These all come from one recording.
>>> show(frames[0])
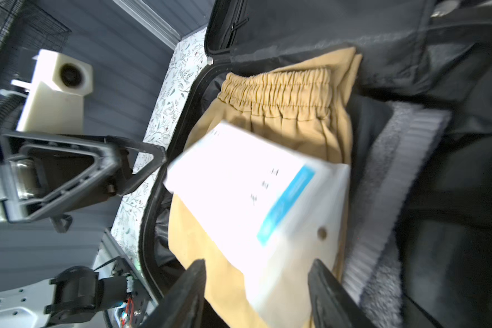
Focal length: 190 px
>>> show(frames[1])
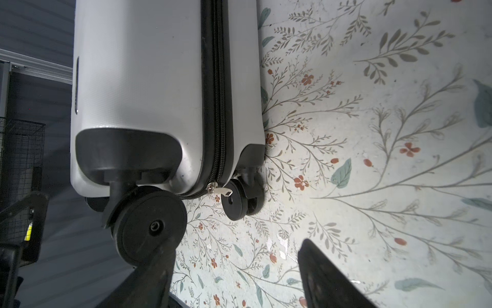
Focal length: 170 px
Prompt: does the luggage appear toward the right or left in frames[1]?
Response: left

